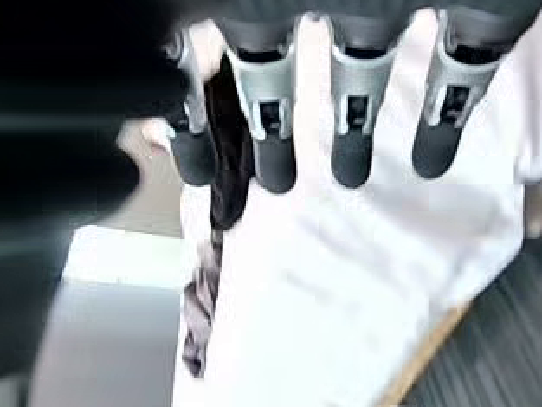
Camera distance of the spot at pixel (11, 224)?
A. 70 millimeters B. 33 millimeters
A

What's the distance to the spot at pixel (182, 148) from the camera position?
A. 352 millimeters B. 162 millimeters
B

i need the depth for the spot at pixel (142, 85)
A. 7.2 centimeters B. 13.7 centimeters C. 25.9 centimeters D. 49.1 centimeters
A

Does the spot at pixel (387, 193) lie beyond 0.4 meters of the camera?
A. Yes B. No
A

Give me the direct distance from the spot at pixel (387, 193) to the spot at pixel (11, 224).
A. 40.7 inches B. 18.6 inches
B

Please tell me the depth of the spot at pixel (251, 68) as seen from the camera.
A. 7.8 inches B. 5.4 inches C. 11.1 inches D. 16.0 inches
B

